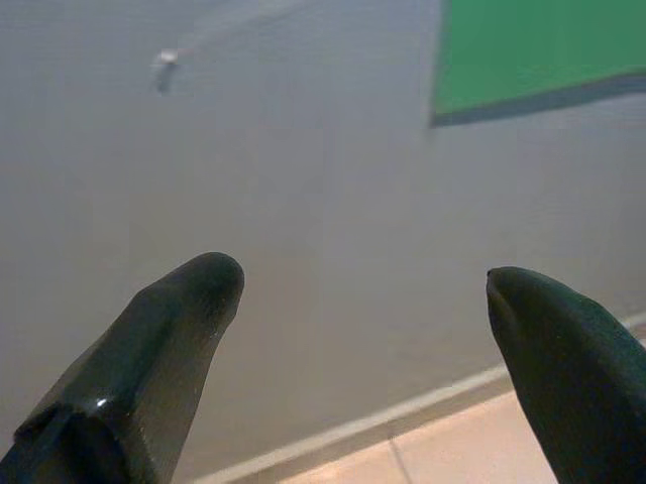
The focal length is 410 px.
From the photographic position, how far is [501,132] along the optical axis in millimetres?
369

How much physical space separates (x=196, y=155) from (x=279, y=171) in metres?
0.064

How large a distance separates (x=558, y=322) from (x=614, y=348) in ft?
0.036

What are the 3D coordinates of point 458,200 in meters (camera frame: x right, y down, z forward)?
(0.134, -0.043, 0.411)

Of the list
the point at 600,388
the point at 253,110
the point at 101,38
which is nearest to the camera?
the point at 600,388

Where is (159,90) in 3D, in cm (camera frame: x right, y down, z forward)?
(-10.1, -9.4, 25.1)

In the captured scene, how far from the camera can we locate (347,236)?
39.3 centimetres

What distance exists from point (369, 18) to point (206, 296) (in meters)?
0.247

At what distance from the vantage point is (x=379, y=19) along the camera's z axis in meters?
0.268

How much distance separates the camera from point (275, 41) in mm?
256

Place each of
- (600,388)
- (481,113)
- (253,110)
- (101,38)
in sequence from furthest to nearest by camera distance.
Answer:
1. (481,113)
2. (253,110)
3. (101,38)
4. (600,388)

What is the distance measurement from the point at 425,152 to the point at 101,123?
0.248 meters

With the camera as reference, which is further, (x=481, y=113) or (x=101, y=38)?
(x=481, y=113)

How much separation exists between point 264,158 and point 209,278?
0.232 meters

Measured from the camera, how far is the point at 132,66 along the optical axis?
0.776ft

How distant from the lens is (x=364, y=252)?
0.417 metres

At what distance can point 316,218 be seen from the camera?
1.197 feet

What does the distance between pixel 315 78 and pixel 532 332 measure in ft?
0.795

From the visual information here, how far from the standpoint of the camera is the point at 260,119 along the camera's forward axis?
0.939 feet

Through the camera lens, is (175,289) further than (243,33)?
No

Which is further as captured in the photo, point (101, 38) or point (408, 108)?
point (408, 108)

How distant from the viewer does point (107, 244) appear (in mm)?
311

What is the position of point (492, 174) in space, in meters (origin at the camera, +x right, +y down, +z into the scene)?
(0.165, -0.067, 0.403)
